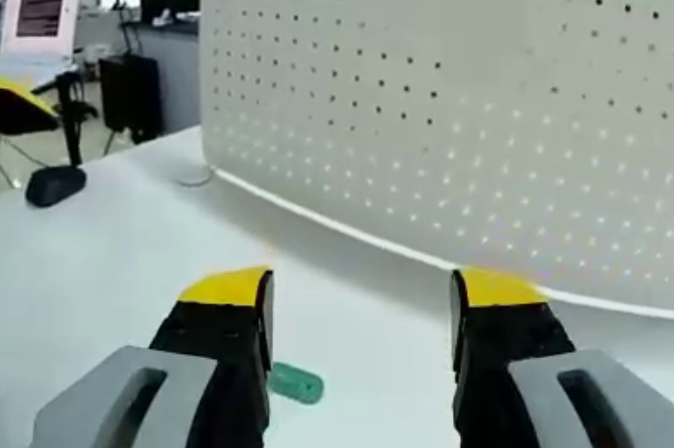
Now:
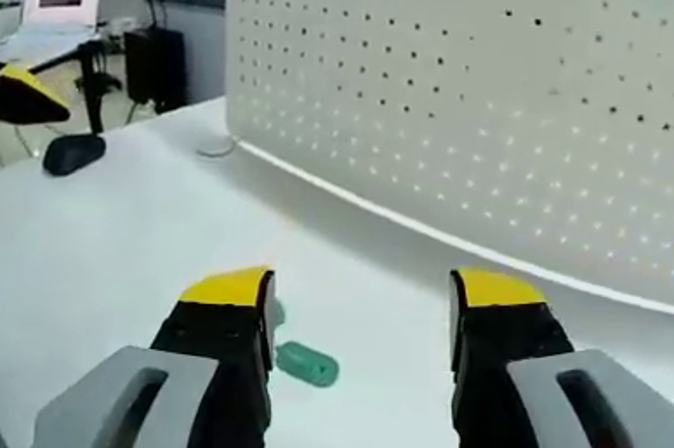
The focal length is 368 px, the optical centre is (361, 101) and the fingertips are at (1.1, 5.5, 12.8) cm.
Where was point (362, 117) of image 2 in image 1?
[334, 144]
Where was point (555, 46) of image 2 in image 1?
[516, 68]
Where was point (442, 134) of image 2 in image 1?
[411, 158]
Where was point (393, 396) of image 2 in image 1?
[379, 410]
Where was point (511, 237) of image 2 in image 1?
[482, 253]
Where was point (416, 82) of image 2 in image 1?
[384, 109]
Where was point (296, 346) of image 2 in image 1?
[281, 366]
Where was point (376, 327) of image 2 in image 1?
[358, 345]
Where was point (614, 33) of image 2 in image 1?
[575, 53]
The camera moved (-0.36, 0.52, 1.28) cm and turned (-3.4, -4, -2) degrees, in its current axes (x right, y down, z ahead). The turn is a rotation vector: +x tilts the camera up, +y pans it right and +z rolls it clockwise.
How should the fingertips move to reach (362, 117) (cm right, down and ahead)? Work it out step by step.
Match in image 1: (334, 144)
Lens distortion: small
Corrected for the turn = (334, 144) rotated by (3.4, 4, 2) degrees = (359, 121)
Shift in y = 121 - 117 = 4 px, too small to triangulate
Estimated depth ≈ 37.2 cm
Right of the camera = (x - centre x) * depth / focal length = (362 - 361) * 37.2 / 368 = 0.1 cm
Down from the camera = (y - centre y) * depth / focal length = (117 - 101) * 37.2 / 368 = 1.6 cm
Offset = (right, down, depth) - fingertips = (0.1, 1.6, 37.2) - (1.1, 5.5, 12.8) = (-1.0, -3.9, 24.4) cm
Between the fingers? no
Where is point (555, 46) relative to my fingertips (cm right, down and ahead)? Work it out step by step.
Match in image 1: (516, 68)
Lens distortion: too large to triangulate
Estimated depth ≈ 25.7 cm
Right of the camera ≈ 15.1 cm
Down from the camera ≈ -4.4 cm
Offset = (right, down, depth) - fingertips = (15.1, -4.4, 25.7) - (1.1, 5.5, 12.8) = (14.0, -9.9, 12.9) cm
Between the fingers? no
